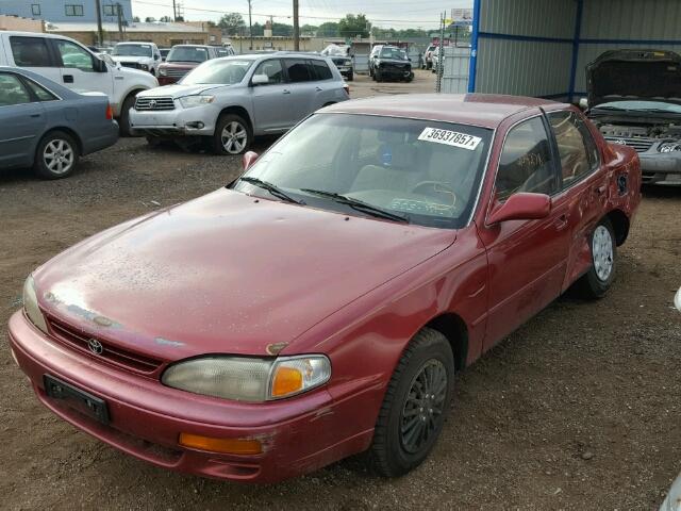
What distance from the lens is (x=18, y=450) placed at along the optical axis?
3.01 m

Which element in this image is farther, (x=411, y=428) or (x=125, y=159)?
(x=125, y=159)

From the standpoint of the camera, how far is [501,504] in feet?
8.89

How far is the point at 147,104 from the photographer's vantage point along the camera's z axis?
417 inches

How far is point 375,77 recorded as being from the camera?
109 ft

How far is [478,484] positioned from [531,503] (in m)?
0.23

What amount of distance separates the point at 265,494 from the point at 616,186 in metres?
3.46

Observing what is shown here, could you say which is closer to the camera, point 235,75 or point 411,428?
point 411,428

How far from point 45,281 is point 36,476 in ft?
2.79

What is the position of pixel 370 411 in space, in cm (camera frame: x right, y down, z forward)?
(12, 59, 247)

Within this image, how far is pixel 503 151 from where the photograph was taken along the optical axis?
11.4ft

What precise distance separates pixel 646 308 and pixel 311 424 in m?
3.44

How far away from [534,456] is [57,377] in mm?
2125

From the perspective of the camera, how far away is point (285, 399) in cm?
224

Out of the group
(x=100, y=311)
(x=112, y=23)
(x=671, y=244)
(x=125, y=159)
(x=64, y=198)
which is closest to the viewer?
(x=100, y=311)

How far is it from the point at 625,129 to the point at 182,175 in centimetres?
619

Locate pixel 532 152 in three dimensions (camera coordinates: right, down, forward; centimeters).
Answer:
(113, -61, 383)

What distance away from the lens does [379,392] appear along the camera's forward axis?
2.48m

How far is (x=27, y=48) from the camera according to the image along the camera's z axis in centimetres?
1048

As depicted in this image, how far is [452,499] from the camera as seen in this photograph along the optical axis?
8.95 feet

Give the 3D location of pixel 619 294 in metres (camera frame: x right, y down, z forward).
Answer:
(2.17, 0.30, 5.04)

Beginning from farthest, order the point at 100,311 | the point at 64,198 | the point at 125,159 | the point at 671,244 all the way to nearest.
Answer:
1. the point at 125,159
2. the point at 64,198
3. the point at 671,244
4. the point at 100,311

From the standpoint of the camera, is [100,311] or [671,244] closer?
[100,311]
